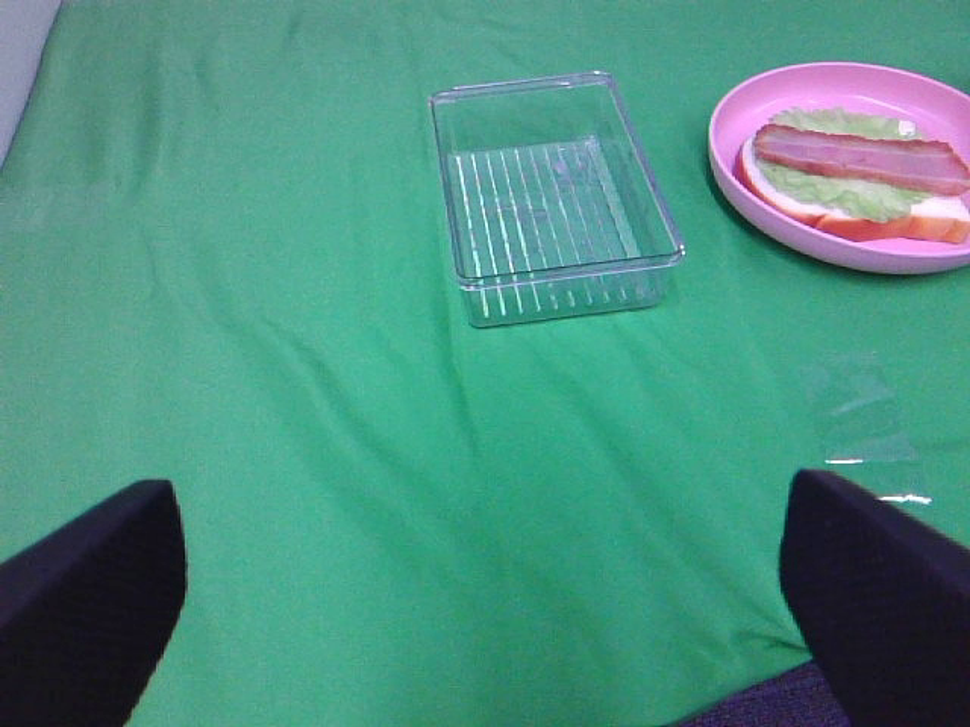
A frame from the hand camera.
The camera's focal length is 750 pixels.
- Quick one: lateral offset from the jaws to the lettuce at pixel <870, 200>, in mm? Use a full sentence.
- The TCP must translate sideways to align with the lettuce at pixel <870, 200>, by 252 mm to the right.
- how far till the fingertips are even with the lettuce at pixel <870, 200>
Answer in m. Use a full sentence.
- Looking down the gripper's axis, the fingertips are behind the lettuce at pixel <870, 200> by 0.372 m.
